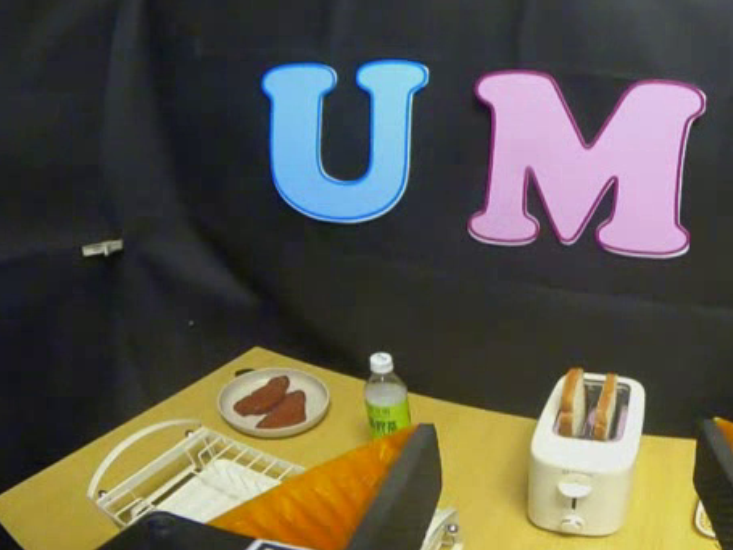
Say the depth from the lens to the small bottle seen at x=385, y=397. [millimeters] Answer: 677 millimeters
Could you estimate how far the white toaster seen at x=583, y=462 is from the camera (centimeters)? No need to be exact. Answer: 50 centimeters
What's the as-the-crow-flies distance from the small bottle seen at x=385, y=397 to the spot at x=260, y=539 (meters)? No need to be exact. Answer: 0.60 meters
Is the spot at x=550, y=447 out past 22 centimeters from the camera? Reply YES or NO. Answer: YES
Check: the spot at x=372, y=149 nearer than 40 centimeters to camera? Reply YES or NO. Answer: NO
